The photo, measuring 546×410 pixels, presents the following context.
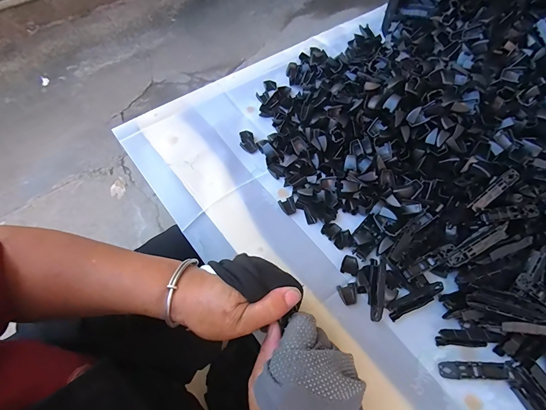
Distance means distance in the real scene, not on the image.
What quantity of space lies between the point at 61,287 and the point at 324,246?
261 mm

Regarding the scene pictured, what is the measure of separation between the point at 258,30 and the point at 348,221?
51.95 inches

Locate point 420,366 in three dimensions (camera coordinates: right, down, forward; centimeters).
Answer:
(14.5, 15.8, 29.8)

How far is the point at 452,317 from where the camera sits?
1.022 feet

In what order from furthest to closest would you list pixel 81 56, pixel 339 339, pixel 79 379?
pixel 81 56 > pixel 339 339 > pixel 79 379

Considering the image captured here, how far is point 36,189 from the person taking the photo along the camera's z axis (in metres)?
1.004

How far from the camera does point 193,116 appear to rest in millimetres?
473

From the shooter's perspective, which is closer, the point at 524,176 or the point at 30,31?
the point at 524,176

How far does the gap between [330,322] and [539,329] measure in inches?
7.62

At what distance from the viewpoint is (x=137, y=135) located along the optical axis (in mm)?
467

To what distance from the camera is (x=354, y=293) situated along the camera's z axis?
33.2 cm

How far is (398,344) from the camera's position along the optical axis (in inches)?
12.16

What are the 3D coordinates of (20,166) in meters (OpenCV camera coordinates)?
(-0.823, -0.126, 1.023)

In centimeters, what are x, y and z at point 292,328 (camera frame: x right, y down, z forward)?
(1.6, 9.8, 24.4)

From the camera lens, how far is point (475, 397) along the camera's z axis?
11.12 inches

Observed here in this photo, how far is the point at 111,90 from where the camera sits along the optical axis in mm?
1218

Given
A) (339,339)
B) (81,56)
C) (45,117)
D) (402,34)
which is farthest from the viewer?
(81,56)

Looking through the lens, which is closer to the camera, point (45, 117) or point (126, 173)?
point (126, 173)

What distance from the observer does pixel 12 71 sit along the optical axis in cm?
120.1

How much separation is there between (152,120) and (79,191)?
0.647m

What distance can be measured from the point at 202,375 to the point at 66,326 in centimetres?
42.4

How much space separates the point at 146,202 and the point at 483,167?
867 mm

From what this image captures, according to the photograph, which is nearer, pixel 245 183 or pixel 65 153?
pixel 245 183
